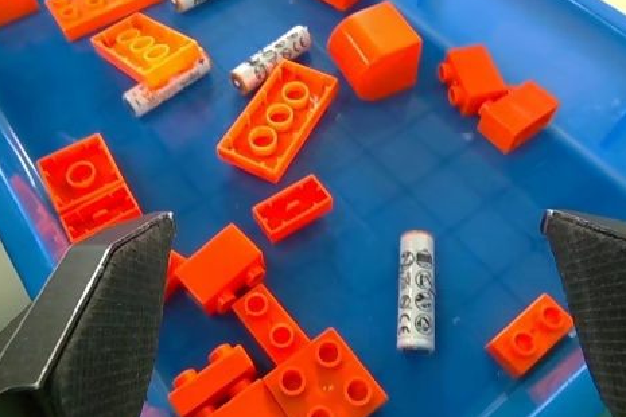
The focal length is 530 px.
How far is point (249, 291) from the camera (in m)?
0.195
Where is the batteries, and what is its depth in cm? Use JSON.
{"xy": [419, 289], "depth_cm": 19.2}
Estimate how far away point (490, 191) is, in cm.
22.2
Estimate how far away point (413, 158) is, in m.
0.233
